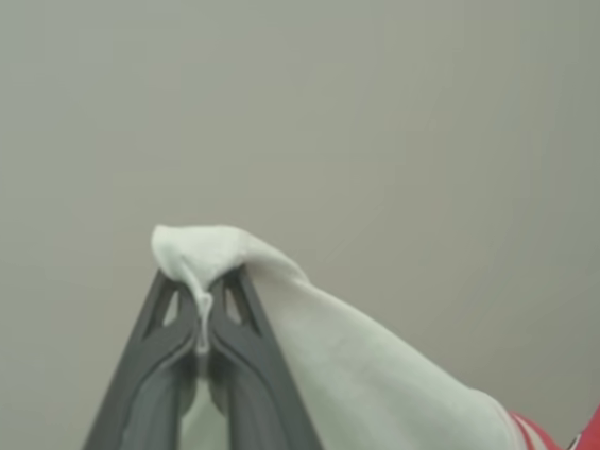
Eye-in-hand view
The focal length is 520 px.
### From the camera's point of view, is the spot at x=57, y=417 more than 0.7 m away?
no

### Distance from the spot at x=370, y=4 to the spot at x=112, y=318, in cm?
They're about 33.4 cm apart.

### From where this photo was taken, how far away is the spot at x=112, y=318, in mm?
Estimated at 366 mm.

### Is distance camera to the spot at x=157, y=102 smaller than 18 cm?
no

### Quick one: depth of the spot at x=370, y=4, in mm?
457 mm from the camera.

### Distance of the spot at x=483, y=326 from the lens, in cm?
Around 52.0 cm.

